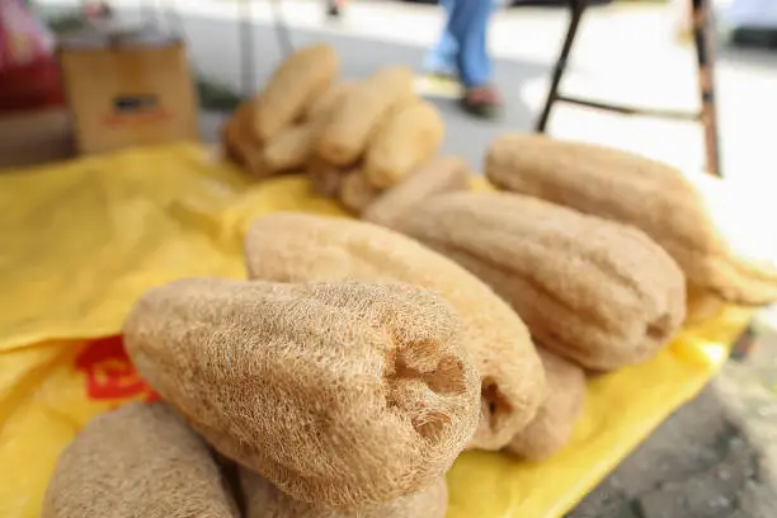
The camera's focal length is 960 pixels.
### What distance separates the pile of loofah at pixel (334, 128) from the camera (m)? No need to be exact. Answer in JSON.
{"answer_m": 1.4}

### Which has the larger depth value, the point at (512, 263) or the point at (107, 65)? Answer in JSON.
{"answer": "point at (107, 65)"}

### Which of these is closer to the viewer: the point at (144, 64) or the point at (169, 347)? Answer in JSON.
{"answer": "point at (169, 347)"}

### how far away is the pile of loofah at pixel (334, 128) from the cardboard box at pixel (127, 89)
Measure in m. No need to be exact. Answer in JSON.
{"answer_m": 0.6}

